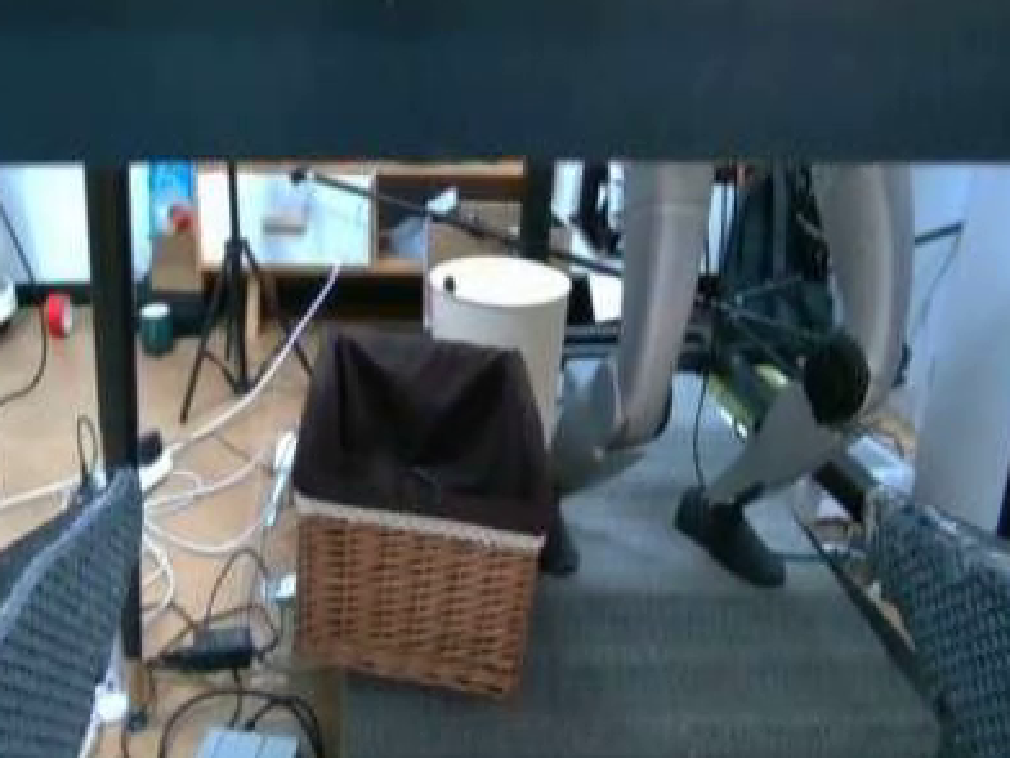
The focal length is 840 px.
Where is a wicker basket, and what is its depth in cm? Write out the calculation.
Pixel: (416, 599)
Edge pixels: (301, 578), (527, 618)
Size in pixels = sqrt((527 - 301)**2 + (618 - 578)**2) = 230 px
Physical size ~ 28.7 cm
Distance = focal length * physical size / size in pixels = 840 * 28.7 / 230 = 104.8 cm
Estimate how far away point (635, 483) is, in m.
1.541
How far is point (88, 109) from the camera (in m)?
0.220
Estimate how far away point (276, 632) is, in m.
1.381
